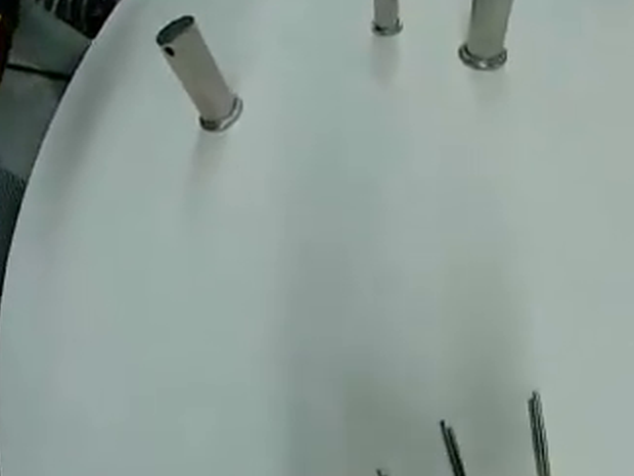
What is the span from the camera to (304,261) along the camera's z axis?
172mm

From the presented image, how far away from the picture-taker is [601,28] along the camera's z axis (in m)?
0.199

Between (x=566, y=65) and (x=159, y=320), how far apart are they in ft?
0.806

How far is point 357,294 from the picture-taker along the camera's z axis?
0.526 feet

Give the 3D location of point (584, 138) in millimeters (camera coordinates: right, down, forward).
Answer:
(124, -54, 167)

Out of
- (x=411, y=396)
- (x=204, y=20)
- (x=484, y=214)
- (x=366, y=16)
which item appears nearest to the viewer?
(x=411, y=396)

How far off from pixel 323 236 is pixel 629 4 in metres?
0.279

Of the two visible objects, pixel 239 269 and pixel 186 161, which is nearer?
pixel 239 269

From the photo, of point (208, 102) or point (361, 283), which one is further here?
point (208, 102)

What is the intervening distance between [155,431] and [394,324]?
0.114 meters

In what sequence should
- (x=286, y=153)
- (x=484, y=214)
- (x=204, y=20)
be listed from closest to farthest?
(x=484, y=214) → (x=286, y=153) → (x=204, y=20)

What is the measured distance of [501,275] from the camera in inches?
5.89

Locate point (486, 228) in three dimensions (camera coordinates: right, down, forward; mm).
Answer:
(68, -5, 159)

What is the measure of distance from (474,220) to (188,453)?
0.154 meters

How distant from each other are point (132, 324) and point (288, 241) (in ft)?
0.280

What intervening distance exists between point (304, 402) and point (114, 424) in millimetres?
97

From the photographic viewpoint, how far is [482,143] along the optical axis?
17.7 cm

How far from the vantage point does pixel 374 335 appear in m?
0.152

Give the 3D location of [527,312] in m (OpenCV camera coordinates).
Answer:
(0.079, 0.027, 0.141)

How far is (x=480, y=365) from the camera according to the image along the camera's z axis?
13.8 cm

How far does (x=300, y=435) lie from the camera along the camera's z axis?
0.143 m

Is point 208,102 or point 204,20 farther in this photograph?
point 204,20

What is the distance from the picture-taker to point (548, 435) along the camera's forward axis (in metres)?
0.120
